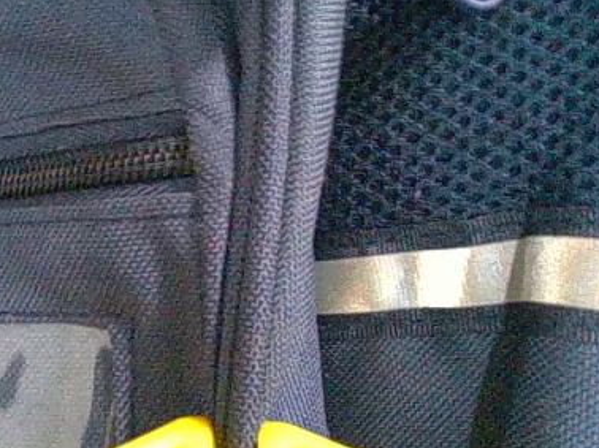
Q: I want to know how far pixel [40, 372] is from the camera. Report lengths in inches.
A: around 4.1 inches
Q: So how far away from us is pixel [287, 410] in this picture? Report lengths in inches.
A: around 3.6 inches
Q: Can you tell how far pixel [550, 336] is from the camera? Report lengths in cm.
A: around 10.0 centimetres
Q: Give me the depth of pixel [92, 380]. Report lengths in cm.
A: around 10.0 centimetres
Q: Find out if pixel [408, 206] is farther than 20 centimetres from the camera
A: no
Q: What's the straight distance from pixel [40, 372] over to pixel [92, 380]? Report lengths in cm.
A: around 1.1 centimetres
